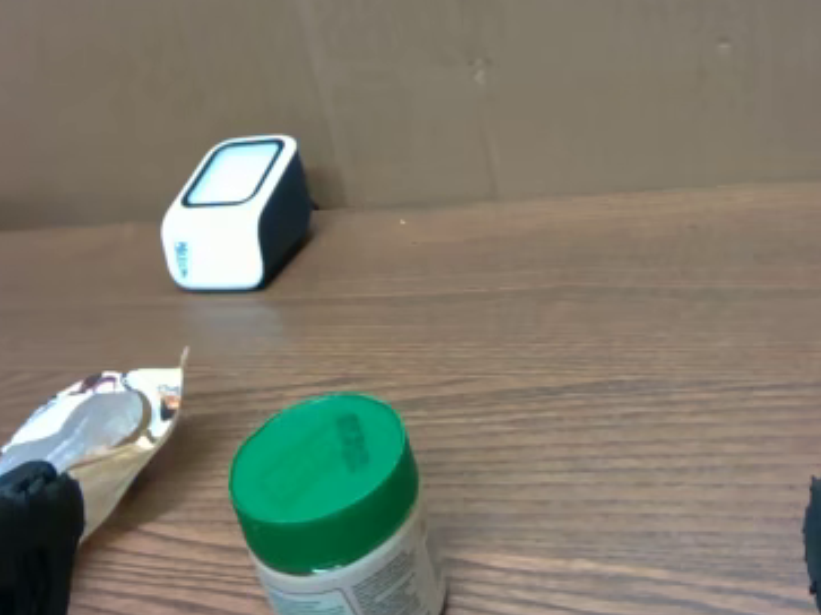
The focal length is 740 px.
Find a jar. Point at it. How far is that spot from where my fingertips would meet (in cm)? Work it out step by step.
Where the fingertips would meet: at (455, 503), depth: about 9.5 cm
Jar: at (324, 471), depth: about 25.7 cm
Ahead = object depth - fingertip depth = 25.7 - 9.5 = 16.2 cm
Right of the fingertips: about -4.6 cm
Down from the fingertips: about 4.8 cm
Total distance = sqrt(ahead^2 + right^2 + down^2) = sqrt(16.2^2 + (-4.6)^2 + 4.8^2) = 17.5 cm
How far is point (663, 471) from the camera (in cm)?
34.0
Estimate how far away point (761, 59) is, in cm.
55.5
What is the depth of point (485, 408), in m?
0.40
